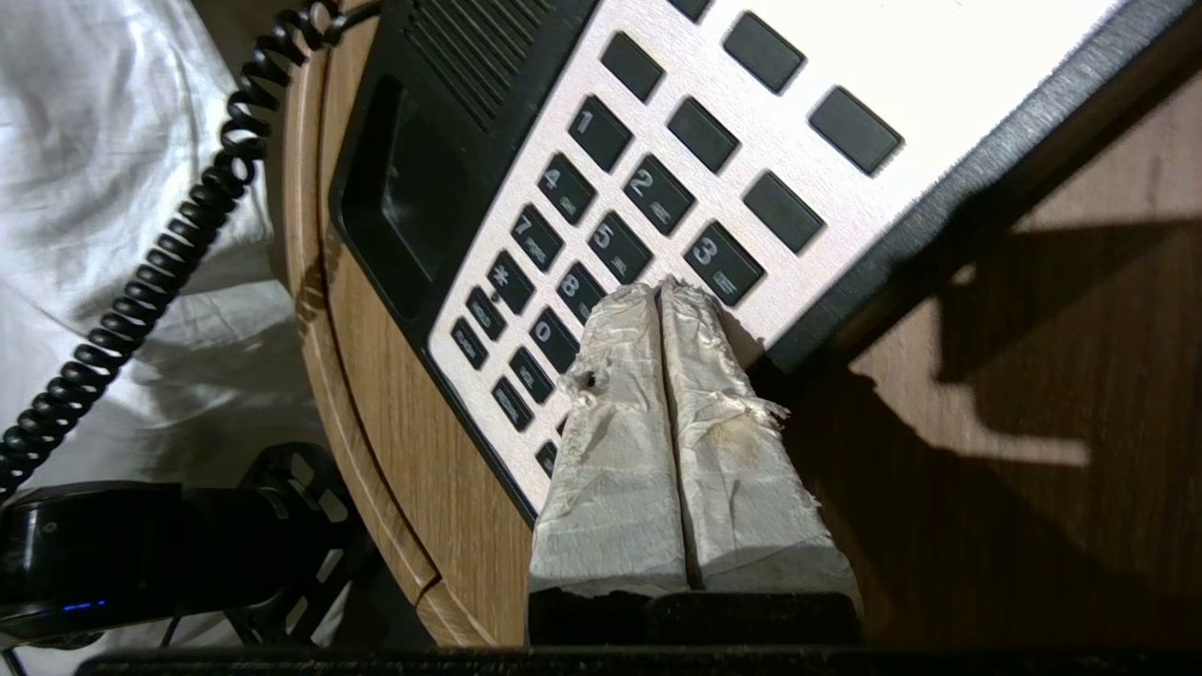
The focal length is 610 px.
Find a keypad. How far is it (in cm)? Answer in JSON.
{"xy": [657, 193], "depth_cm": 12.1}
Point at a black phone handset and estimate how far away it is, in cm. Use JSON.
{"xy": [89, 566], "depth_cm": 34.4}
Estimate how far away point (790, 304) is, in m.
0.109
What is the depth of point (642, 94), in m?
0.119
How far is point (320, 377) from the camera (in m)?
0.278
